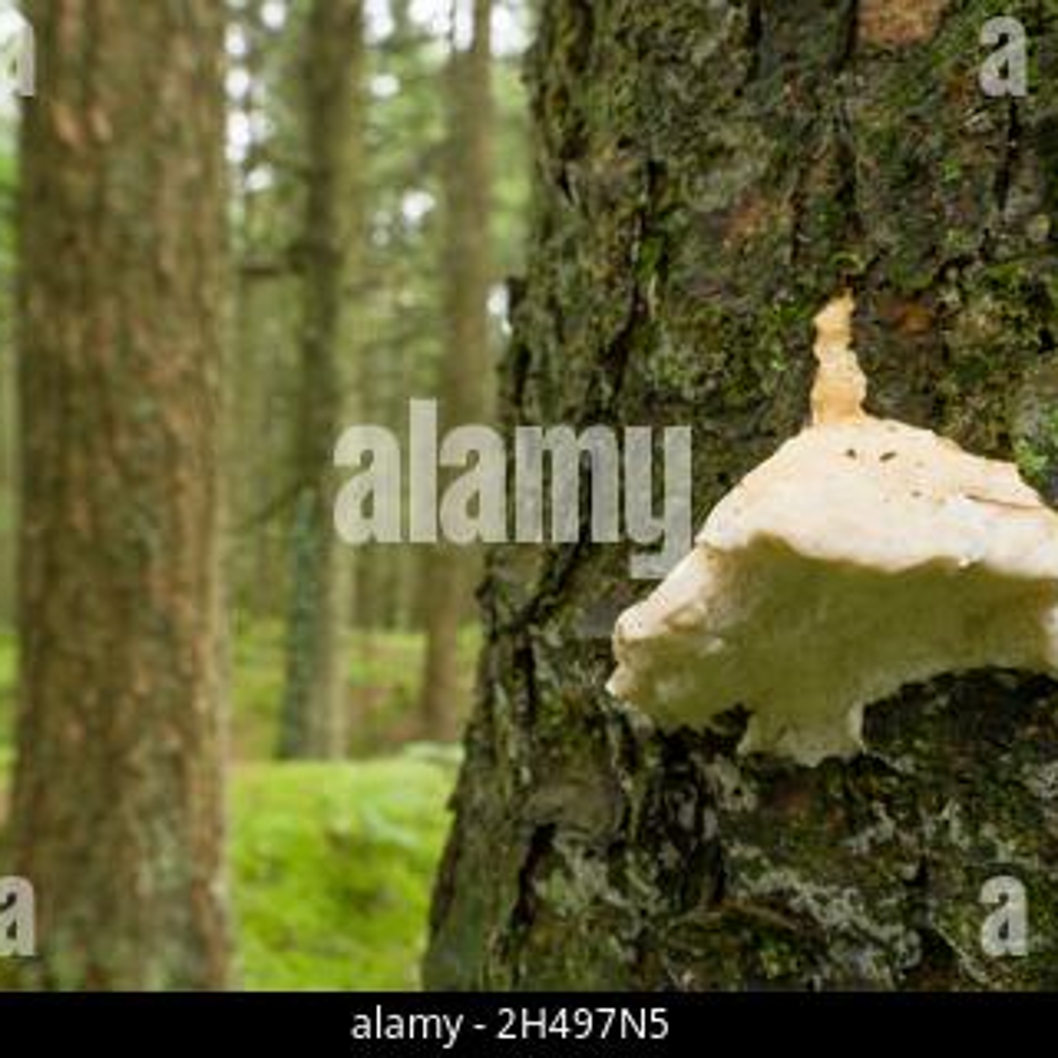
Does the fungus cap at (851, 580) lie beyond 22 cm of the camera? yep
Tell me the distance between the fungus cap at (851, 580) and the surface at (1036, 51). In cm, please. Looks like 16.9 cm.
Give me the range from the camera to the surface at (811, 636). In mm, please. Maybe 499 mm.
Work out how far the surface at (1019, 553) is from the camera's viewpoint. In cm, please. Somewhere near 47.8 cm.
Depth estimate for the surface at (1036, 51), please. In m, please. Around 0.525 m.
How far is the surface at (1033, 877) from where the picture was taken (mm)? 509 mm from the camera.
